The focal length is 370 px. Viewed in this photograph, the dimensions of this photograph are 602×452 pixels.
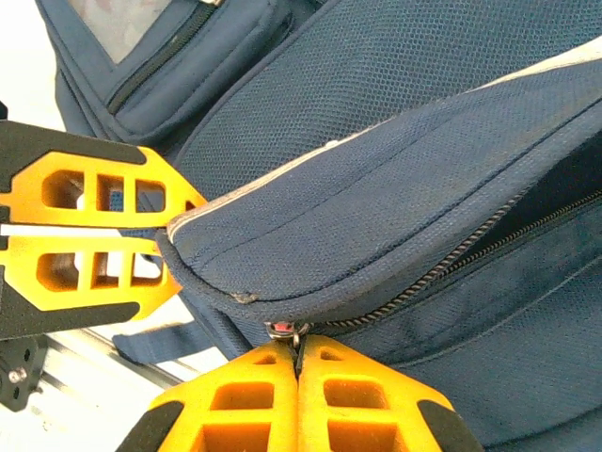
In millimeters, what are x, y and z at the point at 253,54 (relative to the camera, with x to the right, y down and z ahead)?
(-25, -86, 184)

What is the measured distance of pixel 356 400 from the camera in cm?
7.3

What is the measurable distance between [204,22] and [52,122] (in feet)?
0.733

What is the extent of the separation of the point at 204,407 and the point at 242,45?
0.560 feet

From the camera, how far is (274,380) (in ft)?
0.230

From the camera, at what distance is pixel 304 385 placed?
2.67 inches

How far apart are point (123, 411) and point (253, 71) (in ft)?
0.904

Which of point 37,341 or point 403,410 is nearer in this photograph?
point 403,410

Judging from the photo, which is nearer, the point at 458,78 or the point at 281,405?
the point at 281,405

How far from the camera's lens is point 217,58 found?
0.614 feet

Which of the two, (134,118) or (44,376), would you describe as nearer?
(134,118)

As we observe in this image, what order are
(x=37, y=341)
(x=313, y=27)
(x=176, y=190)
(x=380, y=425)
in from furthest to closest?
(x=37, y=341), (x=313, y=27), (x=176, y=190), (x=380, y=425)

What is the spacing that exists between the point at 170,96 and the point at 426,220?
0.561 feet

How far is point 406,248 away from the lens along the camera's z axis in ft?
0.251

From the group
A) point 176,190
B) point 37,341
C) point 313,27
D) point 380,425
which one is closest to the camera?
point 380,425

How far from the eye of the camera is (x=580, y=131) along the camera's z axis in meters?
0.082

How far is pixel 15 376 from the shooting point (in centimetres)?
31.4

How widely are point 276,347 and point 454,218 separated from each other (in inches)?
1.92

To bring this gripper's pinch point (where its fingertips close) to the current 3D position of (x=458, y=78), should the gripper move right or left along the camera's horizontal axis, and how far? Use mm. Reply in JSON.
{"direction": "right", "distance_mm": 61}

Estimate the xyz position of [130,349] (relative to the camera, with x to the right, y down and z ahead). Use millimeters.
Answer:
(-134, 97, 284)

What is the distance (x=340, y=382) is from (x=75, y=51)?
0.262 m

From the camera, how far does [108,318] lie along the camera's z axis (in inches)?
4.04

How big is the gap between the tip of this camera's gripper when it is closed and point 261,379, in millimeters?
25

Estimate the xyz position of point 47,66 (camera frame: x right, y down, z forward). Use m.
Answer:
(-0.235, -0.146, 0.335)

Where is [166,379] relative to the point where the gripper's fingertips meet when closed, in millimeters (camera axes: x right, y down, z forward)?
(-104, 82, 183)

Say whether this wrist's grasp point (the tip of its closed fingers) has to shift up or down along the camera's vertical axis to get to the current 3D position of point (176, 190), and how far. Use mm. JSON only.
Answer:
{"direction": "up", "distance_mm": 47}

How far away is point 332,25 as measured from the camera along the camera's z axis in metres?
0.163
